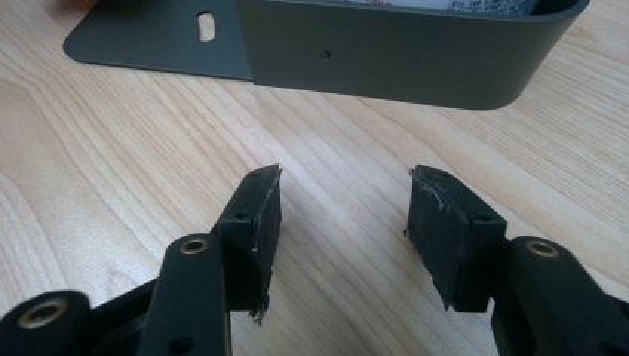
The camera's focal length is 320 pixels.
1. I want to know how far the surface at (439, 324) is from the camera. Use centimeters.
Maybe 9.4 cm.
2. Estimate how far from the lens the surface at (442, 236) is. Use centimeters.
7.5 cm from the camera.
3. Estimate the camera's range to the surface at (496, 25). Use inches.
That's 4.1 in.
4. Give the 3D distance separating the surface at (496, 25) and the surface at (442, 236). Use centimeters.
Approximately 7.4 cm.
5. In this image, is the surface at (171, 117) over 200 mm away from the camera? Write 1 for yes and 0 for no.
0
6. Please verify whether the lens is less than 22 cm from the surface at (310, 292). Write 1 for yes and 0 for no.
1
